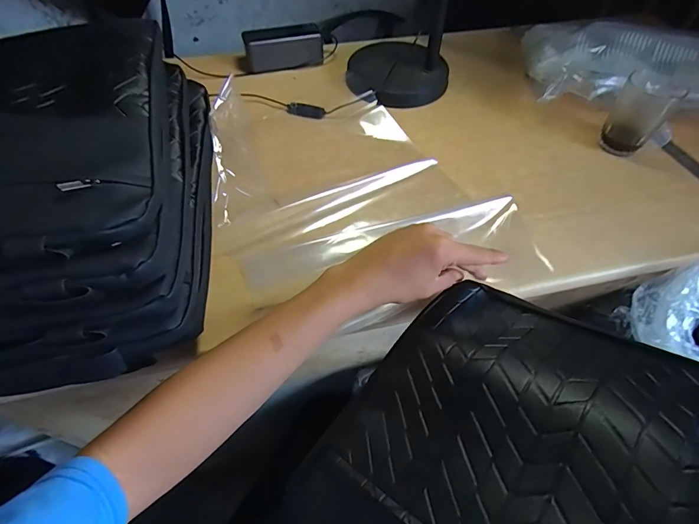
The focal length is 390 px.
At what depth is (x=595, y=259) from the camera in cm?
44.5

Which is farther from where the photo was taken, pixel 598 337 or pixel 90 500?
pixel 598 337

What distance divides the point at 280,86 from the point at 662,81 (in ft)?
1.85

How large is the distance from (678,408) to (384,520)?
0.645ft

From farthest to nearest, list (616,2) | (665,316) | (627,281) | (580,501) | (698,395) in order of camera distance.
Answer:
(616,2) > (627,281) > (665,316) > (698,395) > (580,501)

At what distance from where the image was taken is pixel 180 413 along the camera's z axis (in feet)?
0.95

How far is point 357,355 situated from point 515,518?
0.999 ft

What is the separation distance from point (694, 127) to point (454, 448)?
638 millimetres

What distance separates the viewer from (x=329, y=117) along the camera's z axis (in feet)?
1.95

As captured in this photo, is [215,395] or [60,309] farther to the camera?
[215,395]

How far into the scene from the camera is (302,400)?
1.930 feet

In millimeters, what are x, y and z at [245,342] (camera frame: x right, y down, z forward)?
(-84, 65, 318)

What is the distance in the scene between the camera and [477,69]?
69.5cm

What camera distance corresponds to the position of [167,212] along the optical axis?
1.071ft

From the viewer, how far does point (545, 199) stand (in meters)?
0.50

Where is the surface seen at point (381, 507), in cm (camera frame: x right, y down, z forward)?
(2.2, 16.7, 26.7)

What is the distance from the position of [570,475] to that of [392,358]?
160 mm

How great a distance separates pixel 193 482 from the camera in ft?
2.37

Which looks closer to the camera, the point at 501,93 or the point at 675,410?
the point at 675,410

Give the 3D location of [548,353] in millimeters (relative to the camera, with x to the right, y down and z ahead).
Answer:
(152, 70, 302)

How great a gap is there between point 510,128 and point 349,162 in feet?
0.85

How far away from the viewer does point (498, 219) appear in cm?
43.5

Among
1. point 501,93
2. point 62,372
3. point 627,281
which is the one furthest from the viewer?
point 501,93
